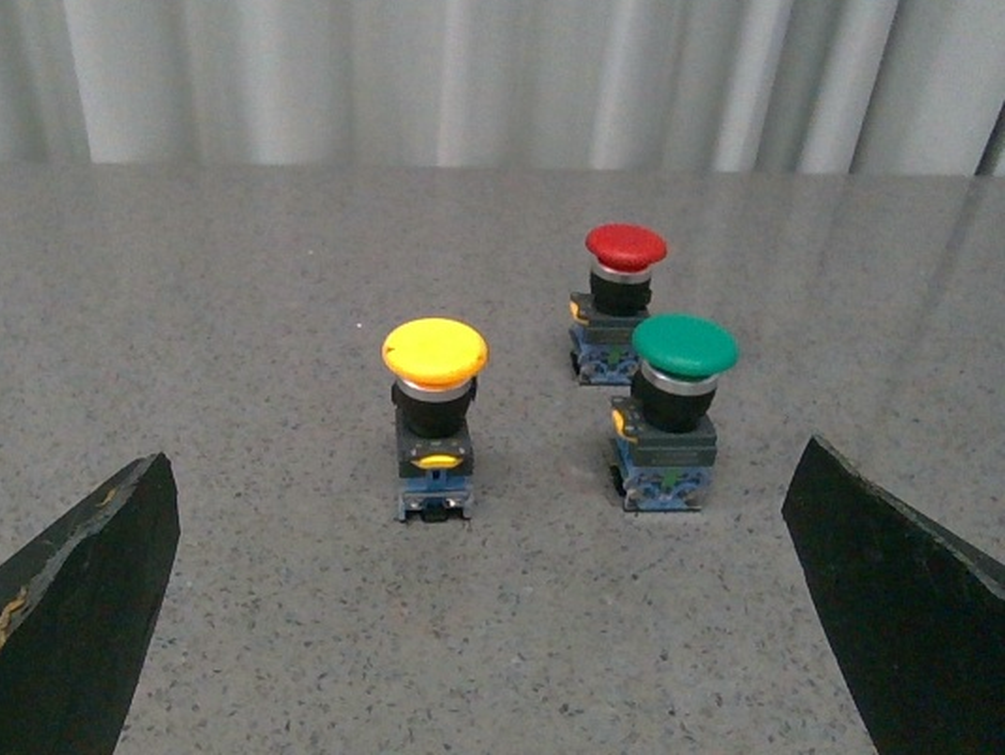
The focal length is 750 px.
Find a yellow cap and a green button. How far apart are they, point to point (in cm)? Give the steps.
Yellow cap: pixel (433, 354), depth: about 27.6 cm
Green button: pixel (685, 345), depth: about 28.0 cm
Offset in the image plane: about 9.4 cm
Depth offset = 28.0 - 27.6 = 0.4 cm
Distance = sqrt(offset in the image plane^2 + depth offset^2) = sqrt(9.4^2 + 0.4^2) = 9.4 cm
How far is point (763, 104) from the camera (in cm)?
66.4
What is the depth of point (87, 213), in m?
0.575
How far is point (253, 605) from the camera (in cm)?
26.5
